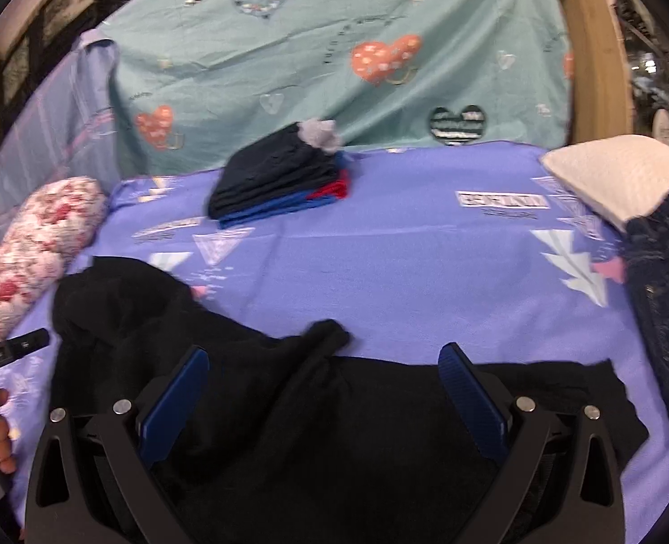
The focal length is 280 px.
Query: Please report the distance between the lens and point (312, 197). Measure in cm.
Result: Roughly 42.4 centimeters from the viewpoint.
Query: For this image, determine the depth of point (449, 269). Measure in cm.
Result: 29.4 centimeters, roughly.
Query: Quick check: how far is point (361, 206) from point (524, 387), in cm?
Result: Approximately 32.8 centimeters.
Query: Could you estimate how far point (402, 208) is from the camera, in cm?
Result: I'd estimate 39.3 centimeters.
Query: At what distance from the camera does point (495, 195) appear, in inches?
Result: I'd say 15.4 inches.
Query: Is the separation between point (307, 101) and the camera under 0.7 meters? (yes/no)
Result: yes
